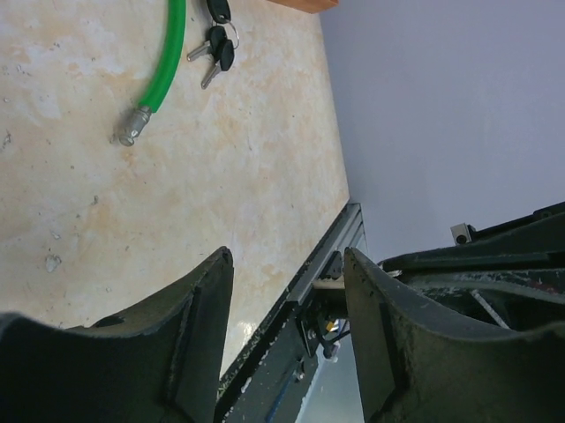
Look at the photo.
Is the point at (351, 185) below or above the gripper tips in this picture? Above
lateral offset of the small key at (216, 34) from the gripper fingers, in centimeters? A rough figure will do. Left 7 centimeters
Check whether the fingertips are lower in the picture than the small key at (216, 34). Yes
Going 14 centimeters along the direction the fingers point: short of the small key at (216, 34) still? Yes
